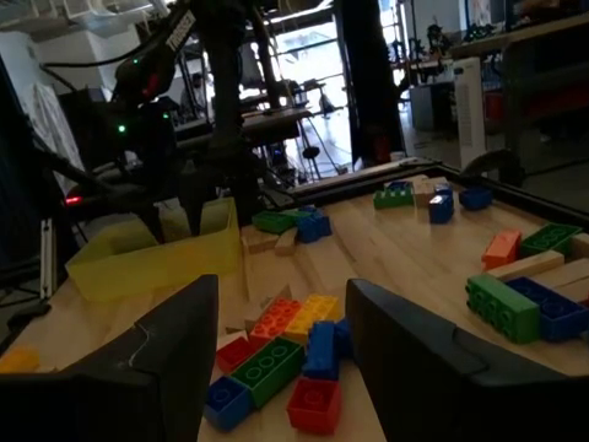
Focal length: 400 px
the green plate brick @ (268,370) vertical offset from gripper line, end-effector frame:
17.7 cm down.
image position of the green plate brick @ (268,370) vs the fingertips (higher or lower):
Lower.
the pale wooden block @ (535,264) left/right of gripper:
Right.
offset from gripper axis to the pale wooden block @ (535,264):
26.0 cm right / 11.3 cm down.
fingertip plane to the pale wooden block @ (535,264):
24.3 cm.
